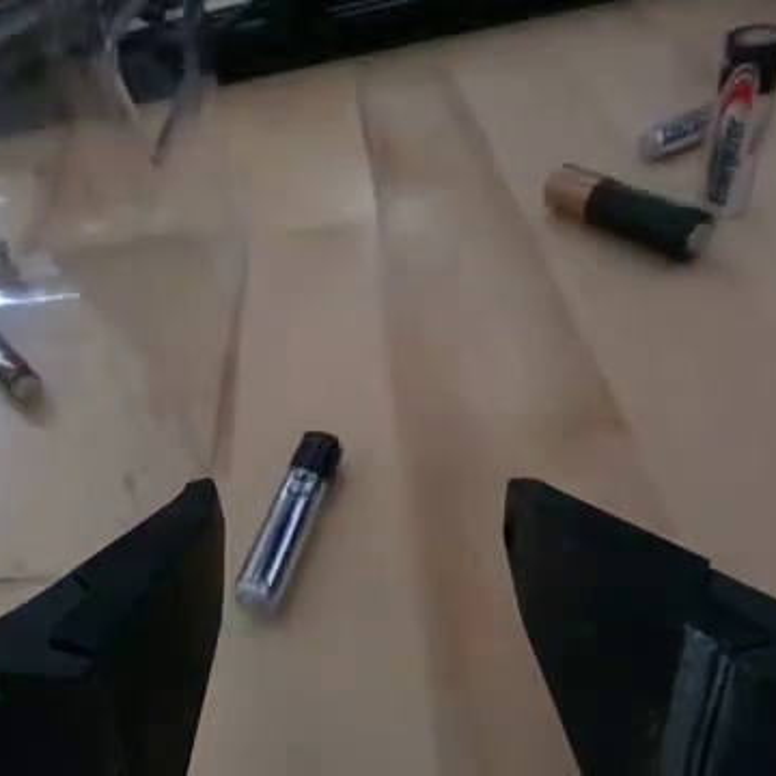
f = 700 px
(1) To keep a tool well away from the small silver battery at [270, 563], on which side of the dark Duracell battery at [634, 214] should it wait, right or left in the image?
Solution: right
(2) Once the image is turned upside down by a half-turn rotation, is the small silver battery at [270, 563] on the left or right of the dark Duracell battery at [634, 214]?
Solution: right
